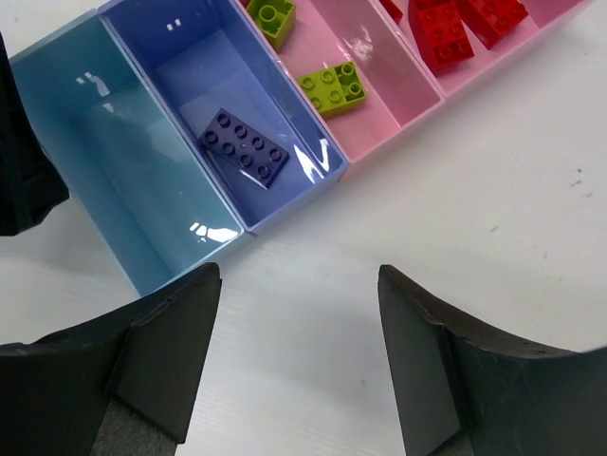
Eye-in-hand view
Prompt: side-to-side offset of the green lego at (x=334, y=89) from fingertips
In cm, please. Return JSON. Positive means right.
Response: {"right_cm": 2}

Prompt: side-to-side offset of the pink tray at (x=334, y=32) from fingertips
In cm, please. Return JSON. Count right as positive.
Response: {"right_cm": 2}

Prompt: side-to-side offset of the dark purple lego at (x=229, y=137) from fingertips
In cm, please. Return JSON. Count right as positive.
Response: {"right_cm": -6}

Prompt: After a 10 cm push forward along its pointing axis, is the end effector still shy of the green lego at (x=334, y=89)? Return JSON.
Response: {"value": true}

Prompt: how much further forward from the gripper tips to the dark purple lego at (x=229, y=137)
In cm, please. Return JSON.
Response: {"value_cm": 16}

